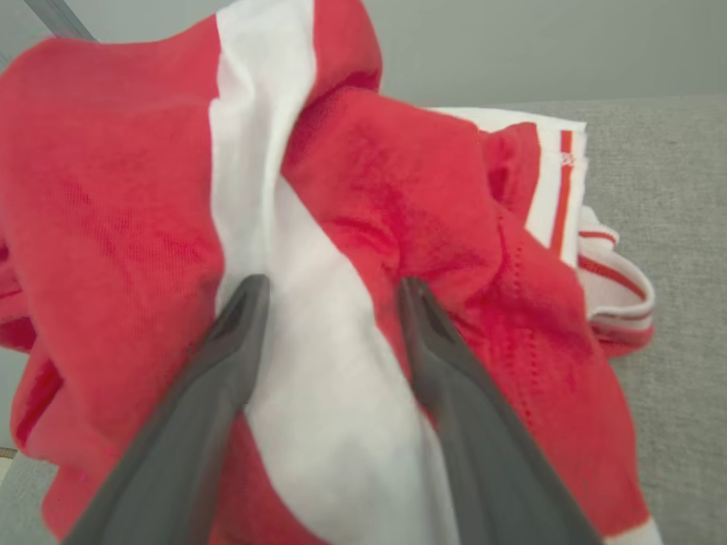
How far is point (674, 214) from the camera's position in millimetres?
146

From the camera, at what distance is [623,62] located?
41.6cm

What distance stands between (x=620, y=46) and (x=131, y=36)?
22.99 inches

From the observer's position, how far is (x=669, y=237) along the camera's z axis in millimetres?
141

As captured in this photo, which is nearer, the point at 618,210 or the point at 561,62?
the point at 618,210

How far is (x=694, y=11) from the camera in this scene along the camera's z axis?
366mm

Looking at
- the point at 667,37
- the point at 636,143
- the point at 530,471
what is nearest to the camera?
the point at 530,471

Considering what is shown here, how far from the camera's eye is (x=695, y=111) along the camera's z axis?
0.597 ft

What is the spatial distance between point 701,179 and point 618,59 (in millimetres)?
345

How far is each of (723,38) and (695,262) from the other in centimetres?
39.4

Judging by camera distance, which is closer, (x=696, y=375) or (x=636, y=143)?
(x=696, y=375)

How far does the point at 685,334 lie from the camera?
0.123 m

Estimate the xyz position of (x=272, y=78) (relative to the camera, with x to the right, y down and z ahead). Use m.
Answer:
(-0.025, -0.053, 0.106)

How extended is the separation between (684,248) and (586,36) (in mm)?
367

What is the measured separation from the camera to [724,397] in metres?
0.112

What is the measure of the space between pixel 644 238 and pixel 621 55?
0.374 m

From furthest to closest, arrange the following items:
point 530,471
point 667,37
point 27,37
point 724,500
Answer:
point 27,37, point 667,37, point 724,500, point 530,471

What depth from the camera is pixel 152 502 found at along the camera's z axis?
5.5 centimetres

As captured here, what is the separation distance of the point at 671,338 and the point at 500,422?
0.085 m

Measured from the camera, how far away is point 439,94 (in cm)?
49.2

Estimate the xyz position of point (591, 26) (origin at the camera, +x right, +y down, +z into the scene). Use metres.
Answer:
(0.220, -0.238, 0.395)

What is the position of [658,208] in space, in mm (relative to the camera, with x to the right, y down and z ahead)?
(104, -23, 149)

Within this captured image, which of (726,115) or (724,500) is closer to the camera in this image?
(724,500)
